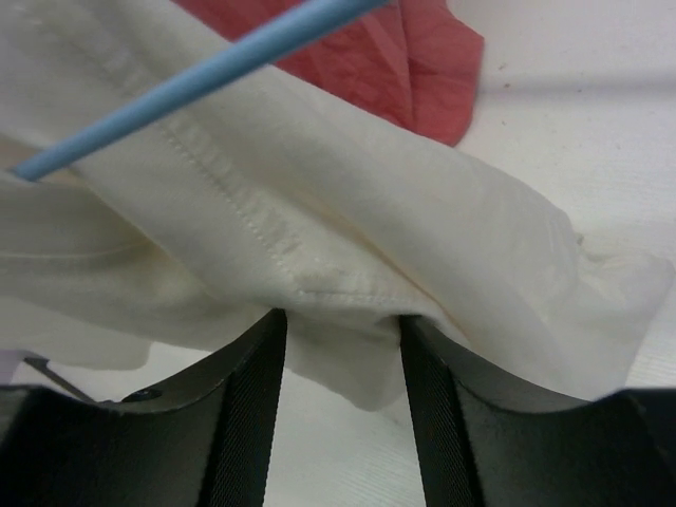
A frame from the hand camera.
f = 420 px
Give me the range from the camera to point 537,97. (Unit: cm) About 42.1 centimeters.
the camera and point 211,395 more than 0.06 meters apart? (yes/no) Yes.
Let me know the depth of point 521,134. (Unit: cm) About 41.4 centimeters.
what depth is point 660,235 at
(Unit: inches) About 12.9 inches.
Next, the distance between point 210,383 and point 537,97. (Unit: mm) About 447 millimeters.
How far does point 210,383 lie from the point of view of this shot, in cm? About 8.3 centimeters.
